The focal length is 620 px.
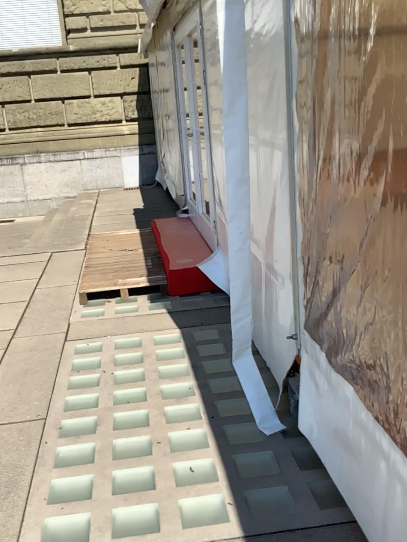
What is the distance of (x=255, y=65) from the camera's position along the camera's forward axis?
3.06 meters

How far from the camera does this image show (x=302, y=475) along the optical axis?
2.63m

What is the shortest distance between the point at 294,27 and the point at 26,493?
2.25 meters

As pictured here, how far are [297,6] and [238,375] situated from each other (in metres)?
1.70

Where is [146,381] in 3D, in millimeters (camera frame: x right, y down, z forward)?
(-331, 644, 3636)

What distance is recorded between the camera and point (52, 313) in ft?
16.3

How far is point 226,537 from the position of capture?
229cm

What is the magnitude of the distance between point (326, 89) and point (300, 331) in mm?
1077

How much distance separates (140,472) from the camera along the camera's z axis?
2731mm

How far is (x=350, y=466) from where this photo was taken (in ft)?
7.24

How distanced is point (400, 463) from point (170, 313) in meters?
3.11

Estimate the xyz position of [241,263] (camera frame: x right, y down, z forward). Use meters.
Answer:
(0.18, -0.04, 2.99)

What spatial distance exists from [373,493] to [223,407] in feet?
4.46

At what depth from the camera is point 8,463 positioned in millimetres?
2853

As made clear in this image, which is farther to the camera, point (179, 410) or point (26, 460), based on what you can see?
point (179, 410)

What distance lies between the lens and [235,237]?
296 centimetres

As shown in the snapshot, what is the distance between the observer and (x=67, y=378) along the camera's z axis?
3.75m

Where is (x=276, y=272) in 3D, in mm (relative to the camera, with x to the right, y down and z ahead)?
(342, 6, 2932)

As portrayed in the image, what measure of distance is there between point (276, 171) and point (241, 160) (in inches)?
7.2
